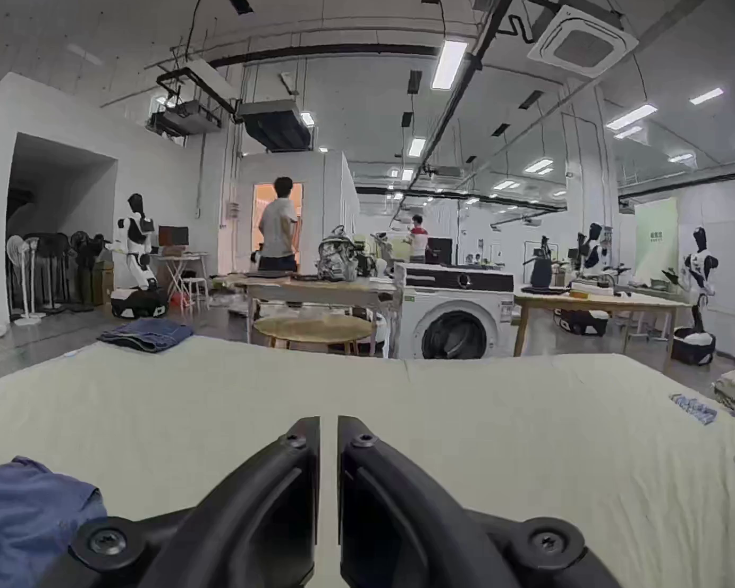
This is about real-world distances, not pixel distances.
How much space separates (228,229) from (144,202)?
6.387 feet

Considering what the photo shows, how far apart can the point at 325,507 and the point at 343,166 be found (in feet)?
21.89

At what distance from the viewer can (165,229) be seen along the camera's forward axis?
435.1 cm

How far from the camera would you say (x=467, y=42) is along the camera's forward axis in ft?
8.59

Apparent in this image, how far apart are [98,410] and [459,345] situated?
1.50 m

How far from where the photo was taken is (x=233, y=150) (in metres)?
5.57

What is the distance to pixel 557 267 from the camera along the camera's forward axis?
5836mm

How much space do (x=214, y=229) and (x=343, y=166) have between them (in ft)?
10.08

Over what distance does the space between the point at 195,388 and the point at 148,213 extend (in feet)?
17.19

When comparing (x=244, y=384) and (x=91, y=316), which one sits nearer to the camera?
(x=244, y=384)

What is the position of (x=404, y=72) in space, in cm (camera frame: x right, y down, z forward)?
(102.1, -505.5, 575.1)

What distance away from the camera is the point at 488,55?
184.41 inches

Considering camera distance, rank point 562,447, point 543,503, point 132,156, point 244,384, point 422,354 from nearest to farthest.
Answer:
point 543,503 → point 562,447 → point 244,384 → point 422,354 → point 132,156

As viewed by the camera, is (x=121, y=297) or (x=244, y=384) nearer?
(x=244, y=384)

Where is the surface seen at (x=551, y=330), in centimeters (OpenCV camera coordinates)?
(284.9, 57.1, 416.1)

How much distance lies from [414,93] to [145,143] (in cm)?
640.5

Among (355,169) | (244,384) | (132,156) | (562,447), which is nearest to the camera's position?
(562,447)

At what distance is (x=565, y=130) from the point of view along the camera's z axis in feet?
17.91

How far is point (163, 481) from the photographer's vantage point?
1.016 ft

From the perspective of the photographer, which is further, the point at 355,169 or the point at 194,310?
the point at 355,169

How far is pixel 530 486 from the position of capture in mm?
384

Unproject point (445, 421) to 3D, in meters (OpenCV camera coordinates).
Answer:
(0.172, 0.269, 0.601)

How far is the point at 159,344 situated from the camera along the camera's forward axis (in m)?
0.74
